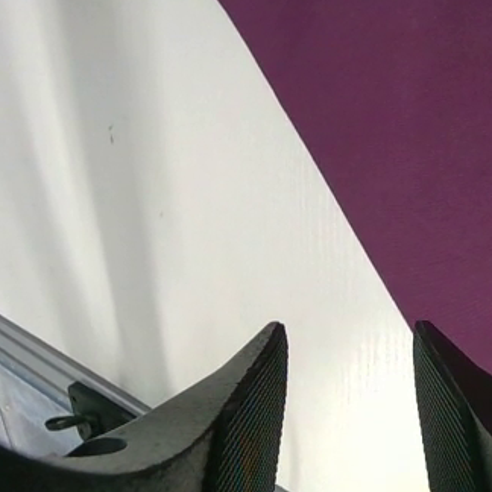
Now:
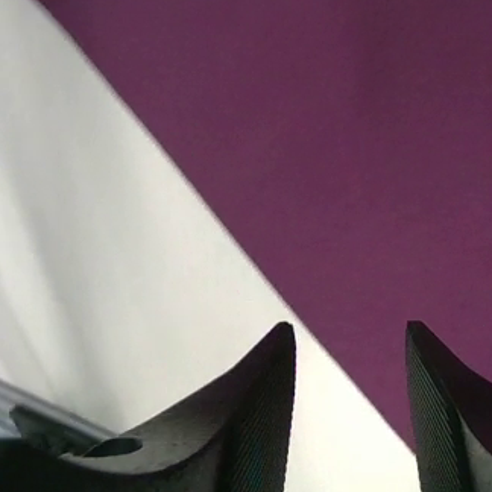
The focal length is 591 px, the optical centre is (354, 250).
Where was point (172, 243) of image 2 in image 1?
[294, 242]
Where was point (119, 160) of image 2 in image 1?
[261, 157]
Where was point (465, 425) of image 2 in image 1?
on the gripper
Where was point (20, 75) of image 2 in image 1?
[180, 67]
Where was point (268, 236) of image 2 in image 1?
[400, 246]
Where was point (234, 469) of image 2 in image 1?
on the gripper
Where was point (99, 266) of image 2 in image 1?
[208, 255]
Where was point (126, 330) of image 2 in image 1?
[219, 321]
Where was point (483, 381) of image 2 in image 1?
on the gripper
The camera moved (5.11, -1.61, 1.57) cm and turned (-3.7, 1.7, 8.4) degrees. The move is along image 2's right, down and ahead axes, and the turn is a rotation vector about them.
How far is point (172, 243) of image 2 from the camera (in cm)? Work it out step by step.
Match in image 1: (294, 242)
Lens distortion: small
Without the rotation = (294, 242) rotated by (3.7, -1.7, -8.4) degrees = (273, 214)
Disparity in x = 273 − 172 = 101 px
Pixels from centre = 273 − 354 = -81 px
Depth = (focal length × move right − pixels from centre × move ahead) / disparity = (591 × 5.11 − (-81) × 1.57) / 101 = (3020.01 − (-127.17)) / 101 = 3147.18 / 101 = 31.2 cm
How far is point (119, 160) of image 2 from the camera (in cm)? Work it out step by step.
Match in image 1: (261, 157)
Lens distortion: small
Without the rotation = (261, 157) rotated by (3.7, -1.7, -8.4) degrees = (226, 133)
Disparity in x = 226 − 119 = 107 px
Pixels from centre = 226 − 354 = -128 px
Depth = (focal length × move right − pixels from centre × move ahead) / disparity = (591 × 5.11 − (-128) × 1.57) / 107 = (3020.01 − (-200.96)) / 107 = 3220.97 / 107 = 30.1 cm
